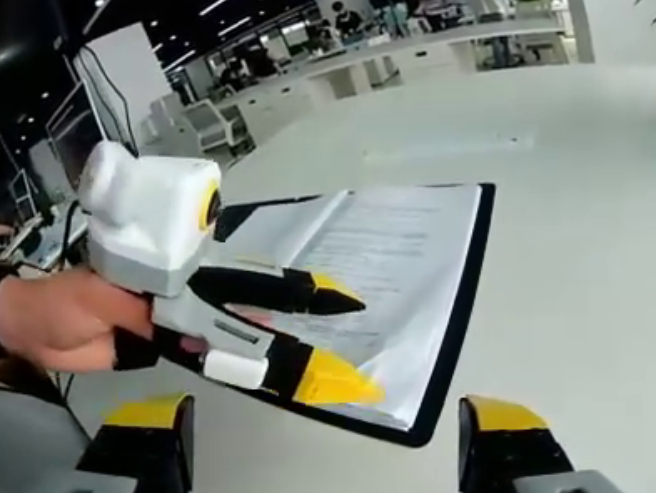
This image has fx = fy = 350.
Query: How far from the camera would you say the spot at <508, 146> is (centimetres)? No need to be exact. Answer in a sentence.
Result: The distance from the camera to the spot at <508, 146> is 46 cm.
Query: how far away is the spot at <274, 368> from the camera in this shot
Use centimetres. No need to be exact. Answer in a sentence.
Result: Seen from the camera, the spot at <274, 368> lies at a depth of 18 cm.
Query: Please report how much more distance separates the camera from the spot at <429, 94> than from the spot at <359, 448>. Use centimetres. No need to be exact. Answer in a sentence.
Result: The depth gap between the spot at <359, 448> and the farther spot at <429, 94> is 64 cm.
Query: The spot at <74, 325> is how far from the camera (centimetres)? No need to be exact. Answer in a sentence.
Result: From the viewpoint of this photo, the spot at <74, 325> is 17 cm away.
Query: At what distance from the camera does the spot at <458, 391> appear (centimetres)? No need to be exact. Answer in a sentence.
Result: Seen from the camera, the spot at <458, 391> lies at a depth of 21 cm.
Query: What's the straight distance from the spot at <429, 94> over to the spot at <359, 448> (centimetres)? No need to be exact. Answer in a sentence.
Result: From the spot at <429, 94> to the spot at <359, 448> it is 87 cm.
